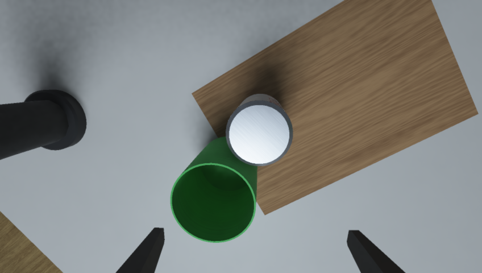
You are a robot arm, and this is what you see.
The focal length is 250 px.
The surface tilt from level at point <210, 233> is 90 deg.
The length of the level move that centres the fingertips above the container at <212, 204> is 8 cm.
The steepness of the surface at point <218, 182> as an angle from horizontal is 0 deg.
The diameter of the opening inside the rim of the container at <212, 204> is 9 cm.
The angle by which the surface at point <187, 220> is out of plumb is 0 deg.
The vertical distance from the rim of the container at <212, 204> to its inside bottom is 12 cm.
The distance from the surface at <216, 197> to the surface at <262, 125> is 17 cm.
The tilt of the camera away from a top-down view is 14 deg.
